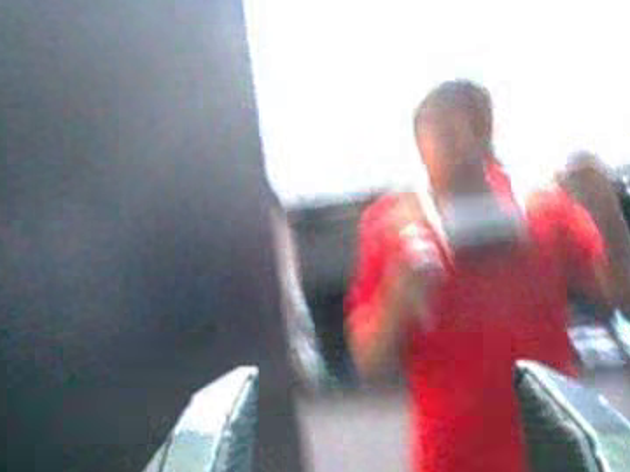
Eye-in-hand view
Query: Camera distance of point (424, 128)?
Options: 14.1 cm | 101.6 cm | 52.6 cm | 27.2 cm
Result: 101.6 cm
Query: What's the depth to point (462, 119)?
Options: 100.4 cm | 207.6 cm
Result: 100.4 cm
Query: Guess how far point (531, 371) is from the lens.
Options: 10.3 cm | 20.9 cm
Result: 10.3 cm
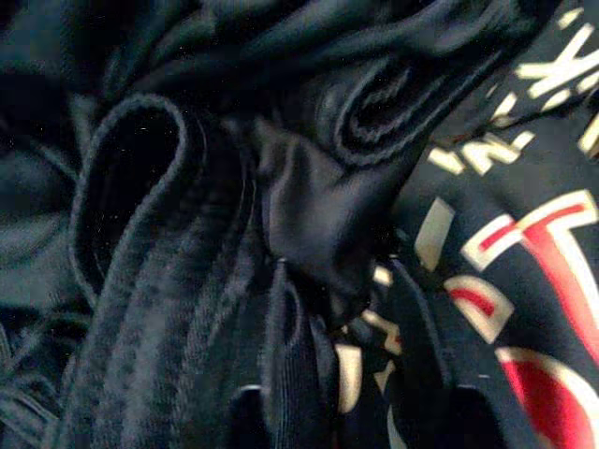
Query: Camera distance of point (447, 354)?
Options: 7.0 cm | 12.1 cm
Result: 7.0 cm
Query: What's the depth to point (235, 290)?
Options: 32.6 cm | 9.3 cm | 17.4 cm
Result: 9.3 cm
Query: Guess how far point (526, 292) is from the lens.
Options: 8.5 cm | 4.3 cm | 2.2 cm
Result: 8.5 cm
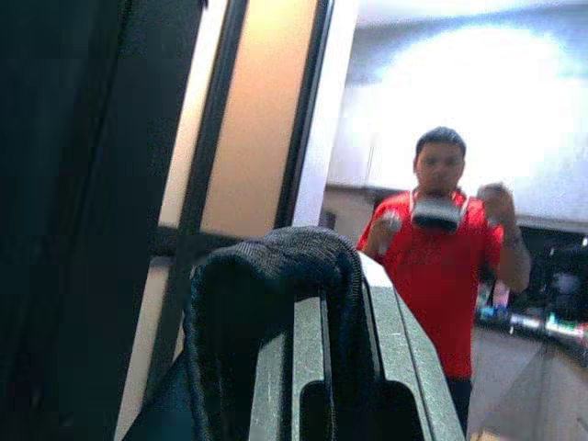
Query: Camera distance of point (363, 291)?
Options: 15.9 cm | 8.2 cm | 30.8 cm
Result: 8.2 cm
Query: What's the depth to point (207, 201)?
Options: 141.9 cm | 204.3 cm | 98.6 cm
Result: 98.6 cm
Query: Guess how far point (300, 239) is from the lens.
Options: 8.8 cm | 13.2 cm | 3.9 cm | 5.8 cm
Result: 8.8 cm
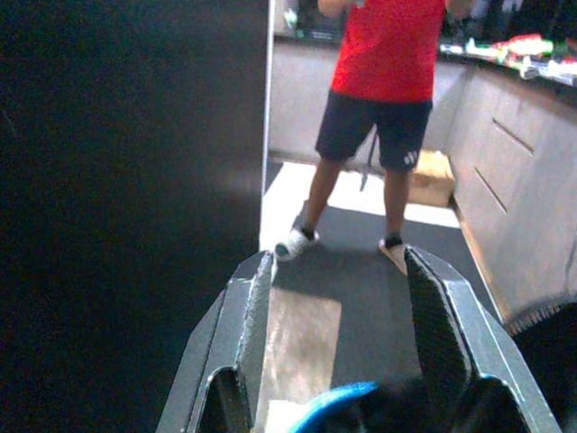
Query: Camera distance of point (344, 60)?
Options: 53.9 cm | 124.5 cm | 35.5 cm | 82.0 cm
Result: 124.5 cm
Query: What's the depth to point (444, 339)?
Options: 4.8 cm | 2.9 cm | 7.9 cm
Result: 7.9 cm
Query: Guess how far point (533, 312) is from the lens.
Options: 60.0 cm | 41.5 cm
Result: 60.0 cm
